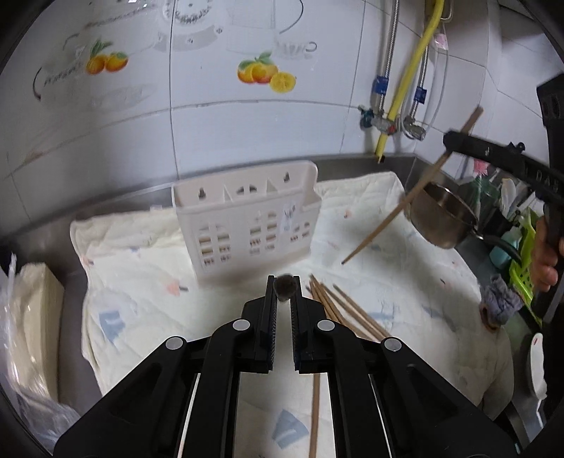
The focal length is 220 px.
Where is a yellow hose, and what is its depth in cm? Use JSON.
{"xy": [408, 77], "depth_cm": 32.5}
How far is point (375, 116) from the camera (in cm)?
37.8
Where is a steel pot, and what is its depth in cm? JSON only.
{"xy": [440, 218], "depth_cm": 37.2}
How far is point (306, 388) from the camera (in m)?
0.20
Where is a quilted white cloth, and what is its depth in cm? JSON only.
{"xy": [387, 267], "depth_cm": 35.4}
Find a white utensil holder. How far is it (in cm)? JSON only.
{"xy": [246, 218], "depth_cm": 23.9}
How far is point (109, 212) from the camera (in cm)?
25.1
